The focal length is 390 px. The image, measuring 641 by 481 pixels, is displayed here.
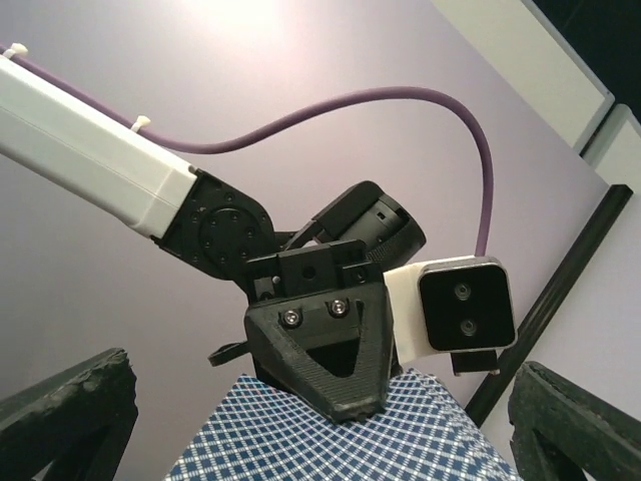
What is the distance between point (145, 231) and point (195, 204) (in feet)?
0.122

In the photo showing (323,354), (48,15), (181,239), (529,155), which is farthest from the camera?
(529,155)

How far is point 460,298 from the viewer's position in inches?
7.68

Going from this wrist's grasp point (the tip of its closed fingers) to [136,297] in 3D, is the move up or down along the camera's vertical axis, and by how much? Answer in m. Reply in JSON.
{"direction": "down", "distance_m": 0.057}

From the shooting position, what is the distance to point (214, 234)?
0.246 metres

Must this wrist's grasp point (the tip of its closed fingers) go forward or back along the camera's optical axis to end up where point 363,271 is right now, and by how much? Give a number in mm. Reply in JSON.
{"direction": "forward", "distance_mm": 92}

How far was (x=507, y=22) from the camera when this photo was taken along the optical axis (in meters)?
1.247

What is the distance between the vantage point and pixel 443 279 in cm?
19.7

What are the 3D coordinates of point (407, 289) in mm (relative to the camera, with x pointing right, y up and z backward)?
(46, -27, -208)

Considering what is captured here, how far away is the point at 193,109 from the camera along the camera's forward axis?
610 mm

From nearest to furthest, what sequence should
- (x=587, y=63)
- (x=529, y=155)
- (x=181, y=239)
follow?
(x=181, y=239) < (x=529, y=155) < (x=587, y=63)

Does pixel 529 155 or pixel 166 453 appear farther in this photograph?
pixel 529 155

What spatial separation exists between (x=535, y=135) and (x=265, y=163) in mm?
530

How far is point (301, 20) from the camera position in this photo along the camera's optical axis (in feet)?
2.102

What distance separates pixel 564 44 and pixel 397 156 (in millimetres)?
1046

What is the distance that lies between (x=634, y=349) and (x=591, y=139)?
0.904 m

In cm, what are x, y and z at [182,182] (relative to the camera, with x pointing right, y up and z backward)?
(-8.7, 3.5, -24.6)

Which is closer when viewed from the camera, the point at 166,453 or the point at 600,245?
the point at 166,453

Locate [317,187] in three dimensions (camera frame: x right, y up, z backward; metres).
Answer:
(-0.004, 0.086, -0.665)

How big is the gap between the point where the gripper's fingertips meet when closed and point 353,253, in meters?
0.103

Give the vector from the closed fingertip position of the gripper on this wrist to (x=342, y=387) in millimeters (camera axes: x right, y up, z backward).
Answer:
(5, -14, -26)

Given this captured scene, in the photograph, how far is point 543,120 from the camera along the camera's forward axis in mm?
763

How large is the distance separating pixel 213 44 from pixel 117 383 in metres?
0.634

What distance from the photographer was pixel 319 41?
65.0cm

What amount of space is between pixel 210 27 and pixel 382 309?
602 millimetres

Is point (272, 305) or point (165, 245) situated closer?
point (272, 305)

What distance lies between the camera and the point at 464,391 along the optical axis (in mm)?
748
